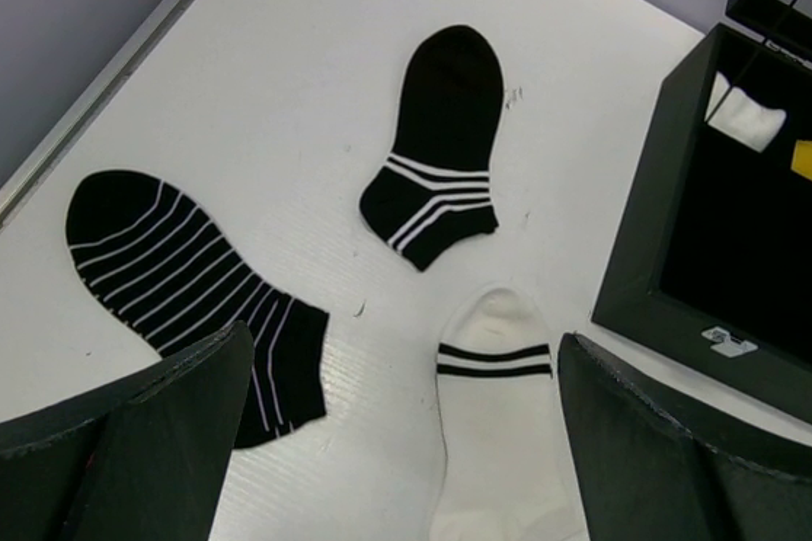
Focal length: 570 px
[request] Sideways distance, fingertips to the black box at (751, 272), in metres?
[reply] Best guess: 0.24 m to the right.
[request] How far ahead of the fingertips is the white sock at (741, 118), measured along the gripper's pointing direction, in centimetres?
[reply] 30 cm or so.
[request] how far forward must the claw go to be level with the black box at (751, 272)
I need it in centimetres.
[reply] Approx. 19 cm.
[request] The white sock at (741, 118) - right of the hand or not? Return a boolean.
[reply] true
